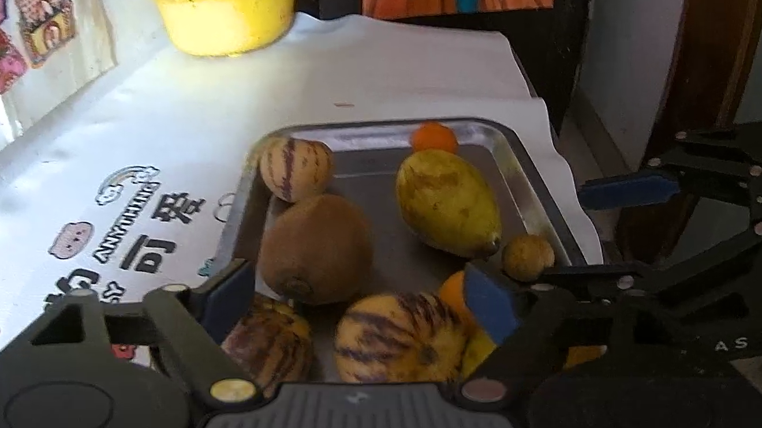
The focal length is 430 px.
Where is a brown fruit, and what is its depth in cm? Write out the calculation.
Location: (317, 251)
Edges: (264, 233), (372, 263)
Apparent span = √((372 − 264)² + (263 − 233)²) = 112 px
True span ≈ 5.4 cm
Depth = focal length × true span / apparent span = 430 × 5.4 / 112 = 20.7 cm
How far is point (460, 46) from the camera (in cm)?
51.8
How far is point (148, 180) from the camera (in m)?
0.304
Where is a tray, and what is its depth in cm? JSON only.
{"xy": [369, 151], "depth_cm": 32.2}
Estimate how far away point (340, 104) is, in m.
0.397
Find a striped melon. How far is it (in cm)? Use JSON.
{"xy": [388, 337], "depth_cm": 14.1}
